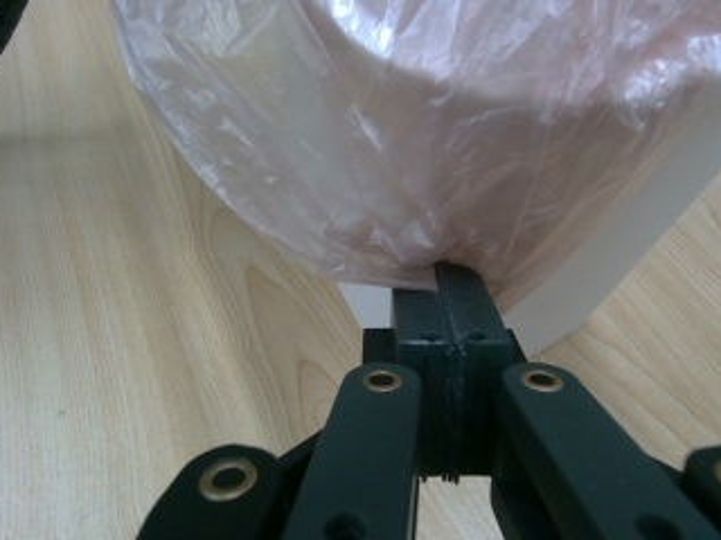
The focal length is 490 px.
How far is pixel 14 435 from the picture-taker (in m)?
0.199

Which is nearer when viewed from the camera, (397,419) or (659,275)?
(397,419)

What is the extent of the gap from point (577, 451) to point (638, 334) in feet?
0.619

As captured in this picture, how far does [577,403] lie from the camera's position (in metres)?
0.065

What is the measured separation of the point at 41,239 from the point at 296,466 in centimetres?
24.6

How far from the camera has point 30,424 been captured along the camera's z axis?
20.2 centimetres

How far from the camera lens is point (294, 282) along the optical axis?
235 mm

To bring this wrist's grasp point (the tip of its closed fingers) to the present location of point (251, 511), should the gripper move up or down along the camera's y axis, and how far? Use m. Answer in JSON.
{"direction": "down", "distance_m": 0.017}

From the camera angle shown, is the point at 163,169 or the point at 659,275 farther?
the point at 163,169

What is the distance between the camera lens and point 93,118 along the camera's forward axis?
30.3 cm

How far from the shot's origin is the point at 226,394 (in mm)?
205

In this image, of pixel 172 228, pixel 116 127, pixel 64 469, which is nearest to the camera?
pixel 64 469

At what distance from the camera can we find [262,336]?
220 mm

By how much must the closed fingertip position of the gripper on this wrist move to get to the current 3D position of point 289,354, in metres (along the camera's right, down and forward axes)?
(-0.046, 0.028, 0.102)

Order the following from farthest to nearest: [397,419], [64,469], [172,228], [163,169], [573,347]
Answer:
[163,169], [172,228], [573,347], [64,469], [397,419]

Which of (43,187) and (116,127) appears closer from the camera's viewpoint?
(43,187)

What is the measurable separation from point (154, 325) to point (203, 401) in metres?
0.046

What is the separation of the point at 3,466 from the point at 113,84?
233 mm

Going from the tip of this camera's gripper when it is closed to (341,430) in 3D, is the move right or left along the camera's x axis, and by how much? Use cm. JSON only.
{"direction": "left", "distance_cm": 1.8}

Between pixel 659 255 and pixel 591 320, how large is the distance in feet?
0.189

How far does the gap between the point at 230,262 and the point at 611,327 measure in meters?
0.182

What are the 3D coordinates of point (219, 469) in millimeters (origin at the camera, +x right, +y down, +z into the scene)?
(-16, 23, 58)

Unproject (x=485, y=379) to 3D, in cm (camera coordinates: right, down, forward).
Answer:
(2.0, 1.8, 7.9)

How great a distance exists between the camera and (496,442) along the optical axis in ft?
0.252

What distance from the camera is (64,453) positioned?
19.4 cm

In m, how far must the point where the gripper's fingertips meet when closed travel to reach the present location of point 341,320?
0.114

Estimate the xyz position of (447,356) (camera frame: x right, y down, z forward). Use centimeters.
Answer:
(1.5, 1.5, 8.1)
